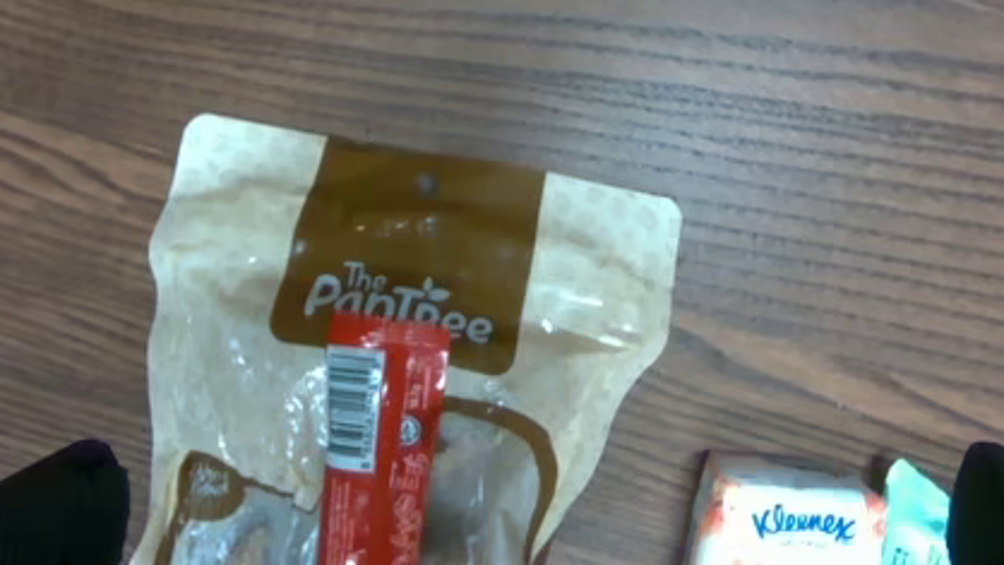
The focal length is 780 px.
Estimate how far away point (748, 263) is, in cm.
24.8
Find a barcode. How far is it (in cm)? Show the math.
Location: (351, 361)
Opposite edges: (355, 349), (355, 470)
Span in pixels = 470 - 349 = 121 px
Physical span ≈ 3.2 cm
Distance from the camera = focal length * physical span / span in pixels = 780 * 3.2 / 121 = 20.6 cm
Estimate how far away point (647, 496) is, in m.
0.25
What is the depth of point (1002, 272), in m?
0.25
